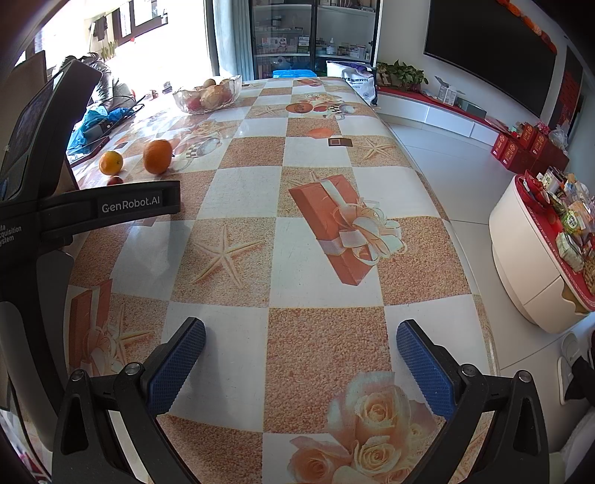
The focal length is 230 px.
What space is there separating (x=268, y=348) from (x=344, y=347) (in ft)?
0.126

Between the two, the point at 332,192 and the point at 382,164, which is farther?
the point at 382,164

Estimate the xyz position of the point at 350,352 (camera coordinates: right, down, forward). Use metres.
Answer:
(0.025, 0.049, 0.106)

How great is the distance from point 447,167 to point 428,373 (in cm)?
161.7

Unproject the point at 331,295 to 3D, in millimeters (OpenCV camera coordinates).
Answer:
(17, 22, 126)

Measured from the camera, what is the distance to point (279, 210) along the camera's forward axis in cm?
16.4

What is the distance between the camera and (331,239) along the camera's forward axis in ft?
0.484

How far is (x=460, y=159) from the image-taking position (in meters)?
1.331

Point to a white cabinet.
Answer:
[532, 260]

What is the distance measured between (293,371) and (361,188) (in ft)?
0.471

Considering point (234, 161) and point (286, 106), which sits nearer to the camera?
point (234, 161)

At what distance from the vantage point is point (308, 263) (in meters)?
0.138

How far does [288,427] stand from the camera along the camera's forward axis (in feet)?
0.277

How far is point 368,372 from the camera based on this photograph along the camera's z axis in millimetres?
99

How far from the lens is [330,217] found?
0.159m

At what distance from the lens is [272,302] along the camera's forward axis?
123 mm

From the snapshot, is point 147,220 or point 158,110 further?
point 158,110

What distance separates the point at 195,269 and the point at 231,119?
0.817 ft
